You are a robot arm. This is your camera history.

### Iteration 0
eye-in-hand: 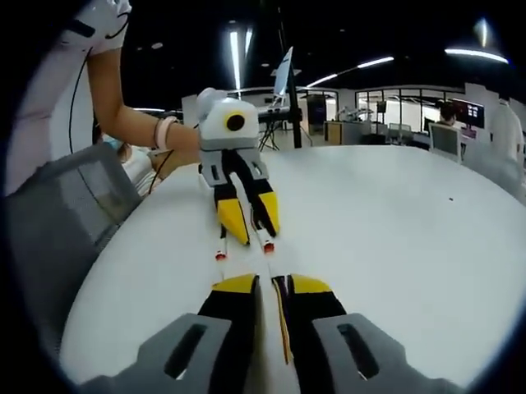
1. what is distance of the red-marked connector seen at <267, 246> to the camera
Approximately 6.6 inches
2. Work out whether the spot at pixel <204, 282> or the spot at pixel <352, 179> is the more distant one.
The spot at pixel <352, 179>
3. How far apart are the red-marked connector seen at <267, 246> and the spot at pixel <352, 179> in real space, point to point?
Approximately 9.2 inches

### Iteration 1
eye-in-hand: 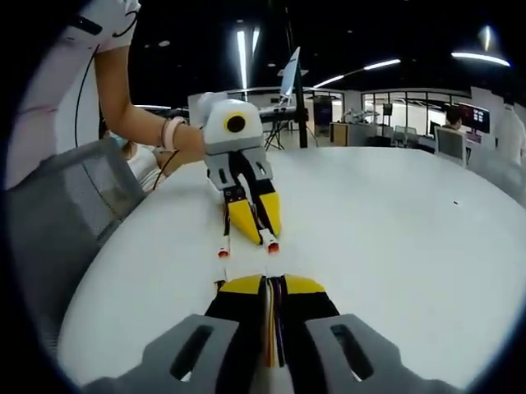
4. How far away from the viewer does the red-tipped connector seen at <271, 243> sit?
Approximately 6.4 inches
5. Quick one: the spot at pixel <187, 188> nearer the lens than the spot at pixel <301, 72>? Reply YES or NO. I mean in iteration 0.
YES
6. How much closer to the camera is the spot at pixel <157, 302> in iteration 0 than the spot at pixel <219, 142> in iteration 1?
3.7 inches
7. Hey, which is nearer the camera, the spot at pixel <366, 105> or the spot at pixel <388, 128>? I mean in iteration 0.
The spot at pixel <388, 128>
